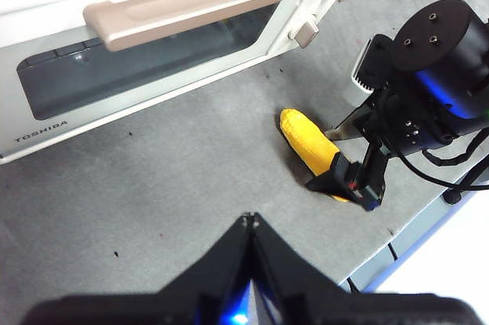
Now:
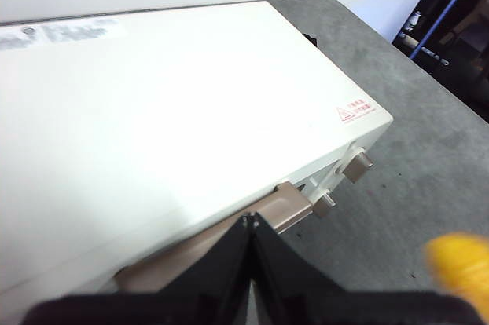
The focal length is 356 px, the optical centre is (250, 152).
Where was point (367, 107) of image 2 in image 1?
out of view
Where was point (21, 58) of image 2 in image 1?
out of view
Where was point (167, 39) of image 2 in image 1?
out of view
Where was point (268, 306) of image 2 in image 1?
on the gripper
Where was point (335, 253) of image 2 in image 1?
[313, 90]
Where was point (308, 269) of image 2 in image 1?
on the gripper
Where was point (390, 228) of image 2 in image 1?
hidden
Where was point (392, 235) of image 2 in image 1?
hidden
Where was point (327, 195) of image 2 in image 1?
[312, 22]
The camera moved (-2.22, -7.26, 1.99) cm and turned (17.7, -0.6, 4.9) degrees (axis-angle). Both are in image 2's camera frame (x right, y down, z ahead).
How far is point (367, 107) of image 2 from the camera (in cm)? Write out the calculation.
Same point in image 1: out of view, so can't triangulate
Estimated depth: about 33.6 cm
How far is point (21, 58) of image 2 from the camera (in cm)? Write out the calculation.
Same point in image 1: out of view, so can't triangulate
Estimated depth: about 25.0 cm
